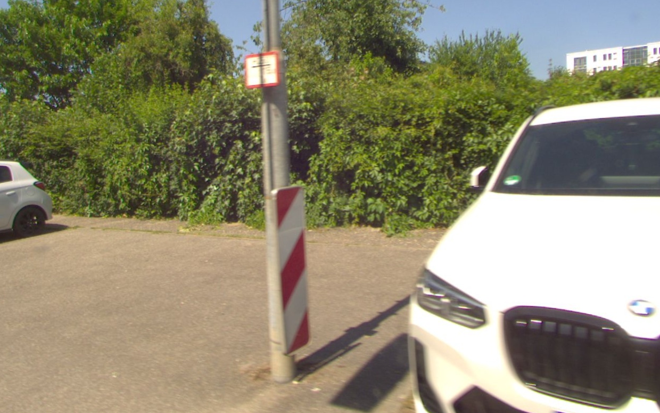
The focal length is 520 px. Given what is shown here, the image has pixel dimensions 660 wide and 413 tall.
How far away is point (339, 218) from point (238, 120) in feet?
8.95

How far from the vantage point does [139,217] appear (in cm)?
1088

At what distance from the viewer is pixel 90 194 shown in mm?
11466

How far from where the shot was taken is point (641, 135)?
3.11 meters

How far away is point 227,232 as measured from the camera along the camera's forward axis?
872 cm

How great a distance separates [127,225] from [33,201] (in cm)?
173

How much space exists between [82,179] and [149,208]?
7.83ft

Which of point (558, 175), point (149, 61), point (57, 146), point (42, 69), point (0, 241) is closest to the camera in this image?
point (558, 175)

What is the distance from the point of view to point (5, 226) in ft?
29.8

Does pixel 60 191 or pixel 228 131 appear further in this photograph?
pixel 60 191

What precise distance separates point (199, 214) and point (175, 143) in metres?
1.43

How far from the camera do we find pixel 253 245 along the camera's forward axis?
7.52 meters

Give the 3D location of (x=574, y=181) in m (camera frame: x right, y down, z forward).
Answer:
(1.89, -0.19, 4.17)

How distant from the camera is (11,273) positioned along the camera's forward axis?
21.7 ft

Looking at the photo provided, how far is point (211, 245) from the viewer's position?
7745 mm

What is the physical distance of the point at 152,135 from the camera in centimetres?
1046

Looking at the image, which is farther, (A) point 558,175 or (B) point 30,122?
(B) point 30,122

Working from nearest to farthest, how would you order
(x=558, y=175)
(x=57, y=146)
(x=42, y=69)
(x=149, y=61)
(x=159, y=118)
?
(x=558, y=175) < (x=159, y=118) < (x=57, y=146) < (x=149, y=61) < (x=42, y=69)

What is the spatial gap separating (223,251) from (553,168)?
15.2ft

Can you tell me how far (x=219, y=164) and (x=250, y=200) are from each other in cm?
115

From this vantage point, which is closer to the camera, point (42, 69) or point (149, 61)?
point (149, 61)

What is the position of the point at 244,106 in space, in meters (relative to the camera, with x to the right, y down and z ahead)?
(-1.58, -1.76, 9.43)

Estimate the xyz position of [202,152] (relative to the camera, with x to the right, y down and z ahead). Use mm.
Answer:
(-2514, -1021, 10114)
